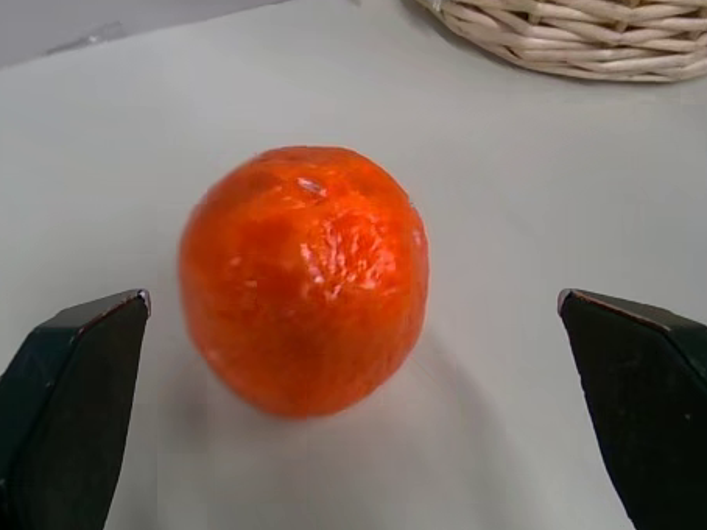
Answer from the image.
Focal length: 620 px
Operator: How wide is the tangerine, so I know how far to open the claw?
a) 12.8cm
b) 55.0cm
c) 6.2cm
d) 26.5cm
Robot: c)
